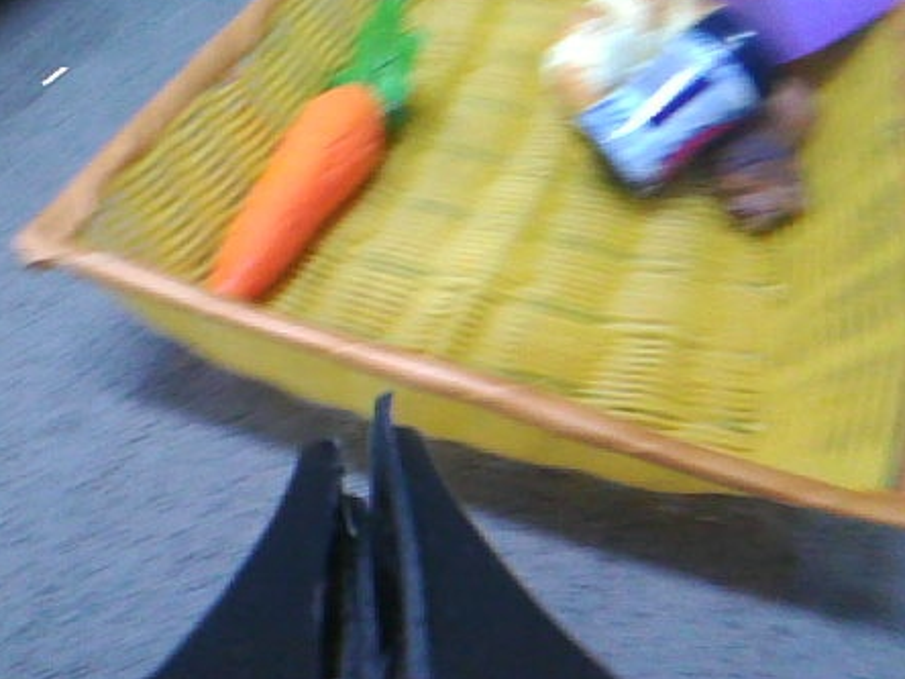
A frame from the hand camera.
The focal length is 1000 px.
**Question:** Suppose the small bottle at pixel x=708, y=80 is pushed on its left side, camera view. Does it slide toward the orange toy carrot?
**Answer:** No.

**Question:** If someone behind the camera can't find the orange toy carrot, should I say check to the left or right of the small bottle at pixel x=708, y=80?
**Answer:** Left.

